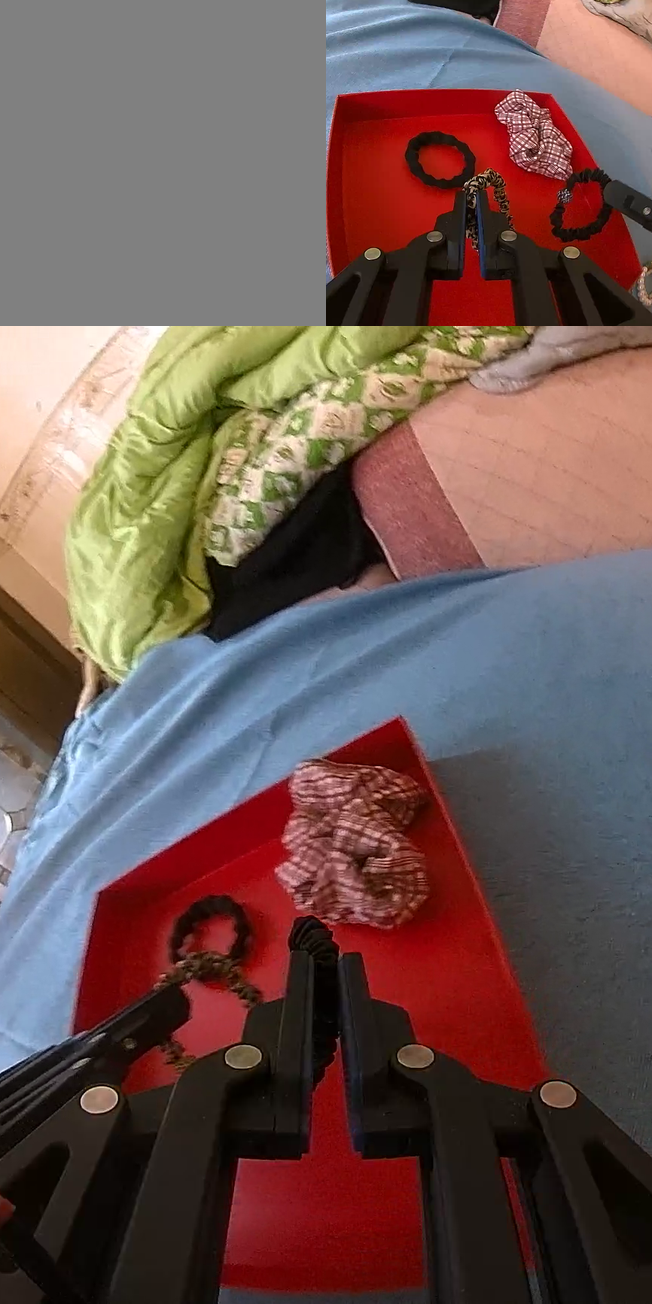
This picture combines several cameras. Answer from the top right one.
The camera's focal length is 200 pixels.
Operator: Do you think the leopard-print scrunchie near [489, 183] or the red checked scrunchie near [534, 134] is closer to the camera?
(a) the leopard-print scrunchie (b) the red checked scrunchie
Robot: (a) the leopard-print scrunchie
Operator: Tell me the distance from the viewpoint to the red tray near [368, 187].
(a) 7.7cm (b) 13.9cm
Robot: (b) 13.9cm
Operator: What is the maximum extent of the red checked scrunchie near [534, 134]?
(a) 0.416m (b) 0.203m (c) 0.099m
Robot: (c) 0.099m
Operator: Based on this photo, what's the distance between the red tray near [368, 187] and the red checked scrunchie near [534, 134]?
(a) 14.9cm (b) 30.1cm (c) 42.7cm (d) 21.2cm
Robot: (a) 14.9cm
